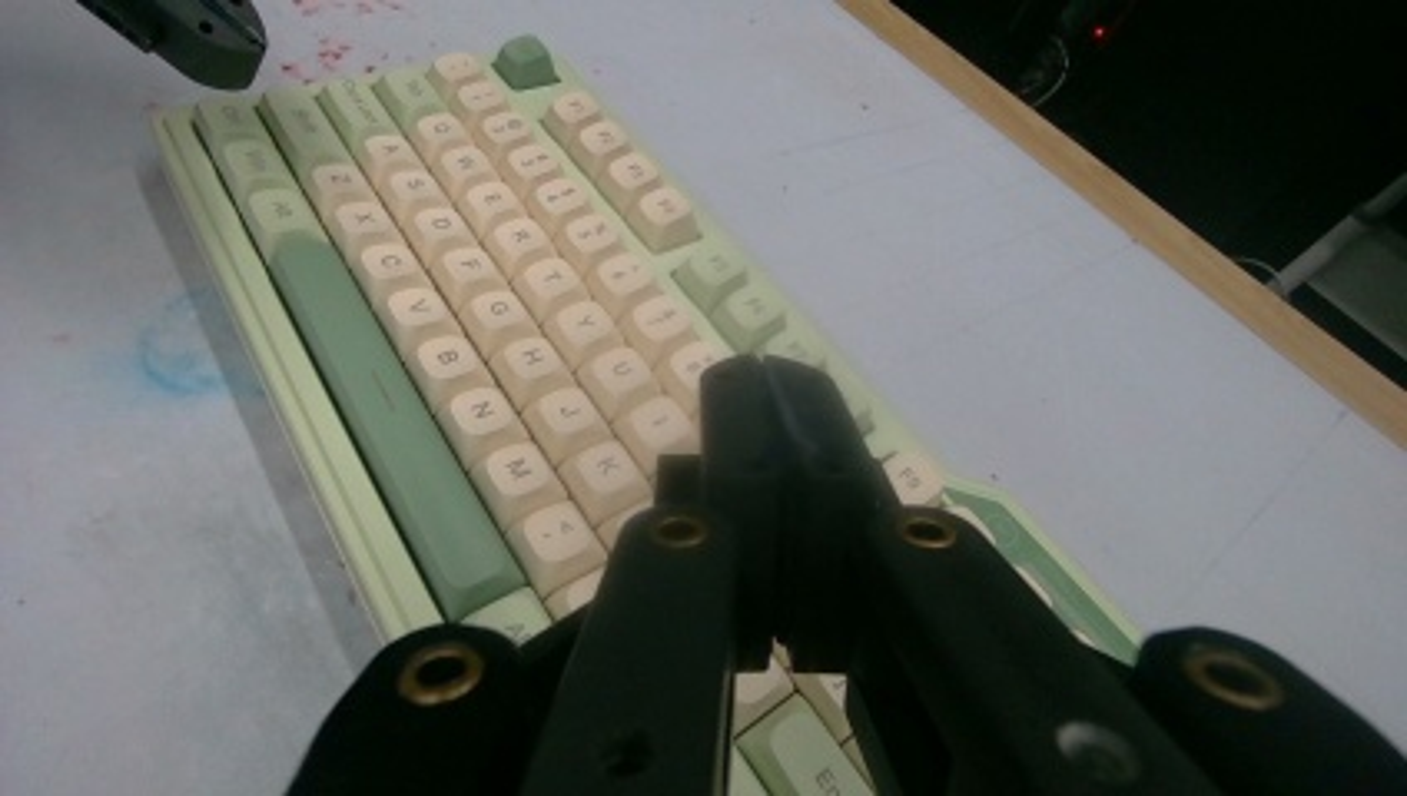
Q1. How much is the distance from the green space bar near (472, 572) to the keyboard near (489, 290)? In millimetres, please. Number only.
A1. 85

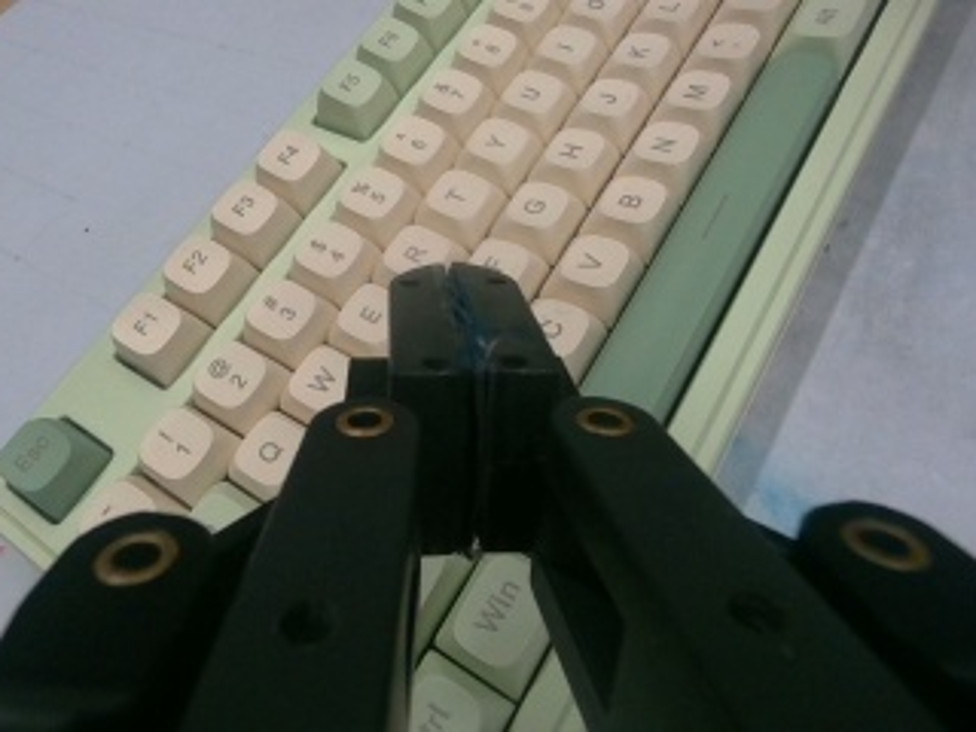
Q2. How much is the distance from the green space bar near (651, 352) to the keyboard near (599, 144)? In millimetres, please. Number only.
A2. 57

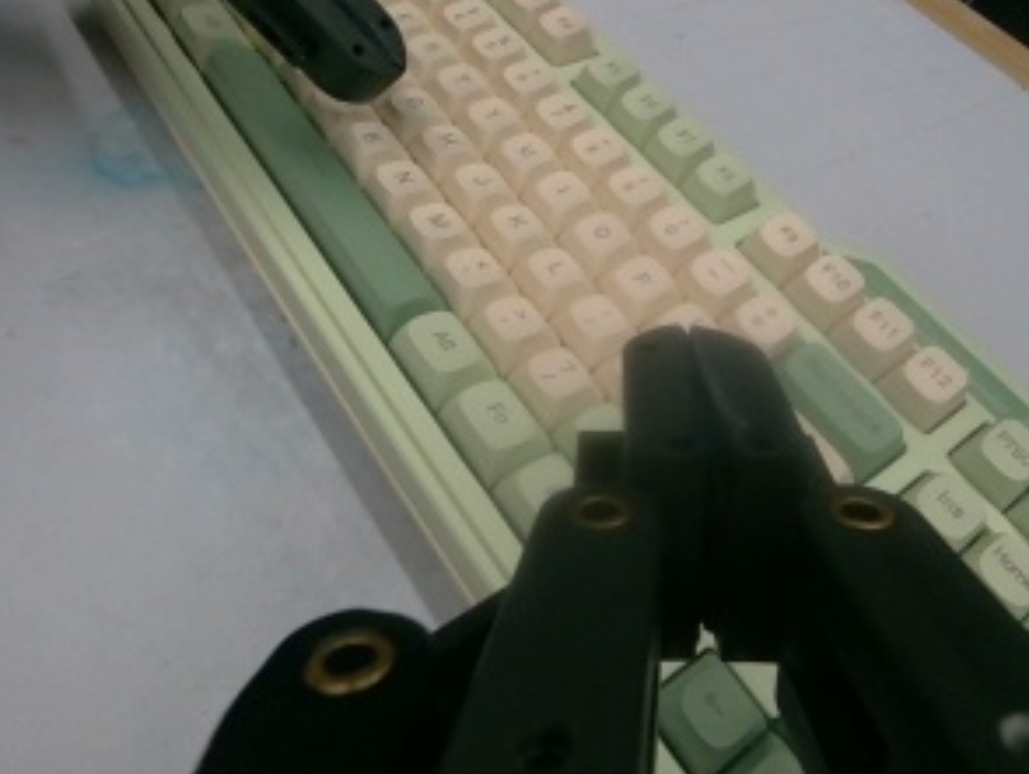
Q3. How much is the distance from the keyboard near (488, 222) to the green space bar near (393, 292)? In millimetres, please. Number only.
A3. 35

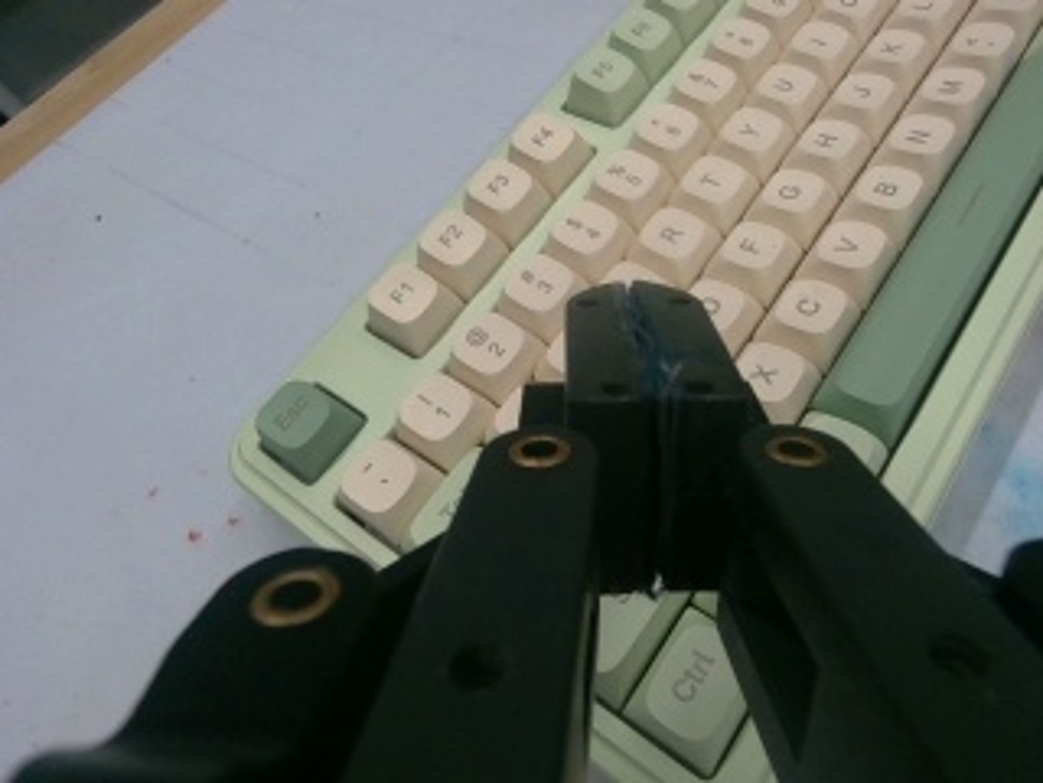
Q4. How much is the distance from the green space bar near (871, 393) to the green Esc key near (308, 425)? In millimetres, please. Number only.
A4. 119

